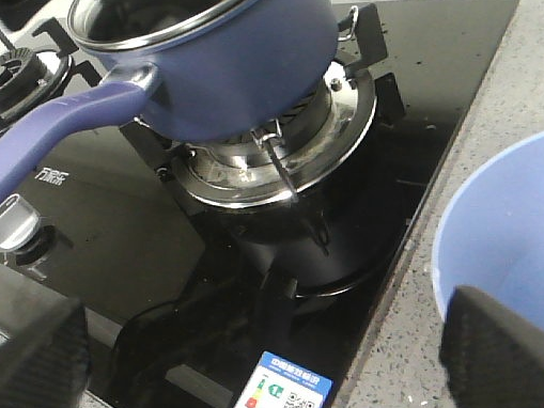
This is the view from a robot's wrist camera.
farther object (the spot at pixel x=447, y=336 | the dark blue pot at pixel x=228, y=43):
The dark blue pot at pixel x=228, y=43
the spot at pixel x=183, y=160 z-depth:
43.3 centimeters
extra depth of the spot at pixel x=232, y=199 over the spot at pixel x=367, y=329:
9.2 centimeters
3D dist the spot at pixel x=17, y=339 to the dark blue pot at pixel x=228, y=43:
22.4 centimeters
the spot at pixel x=17, y=339 depth value:
9.3 centimeters
the spot at pixel x=519, y=121 range from camera:
34.4 centimeters
distance from the spot at pixel x=183, y=160 to the spot at pixel x=367, y=329:
21.6 centimeters
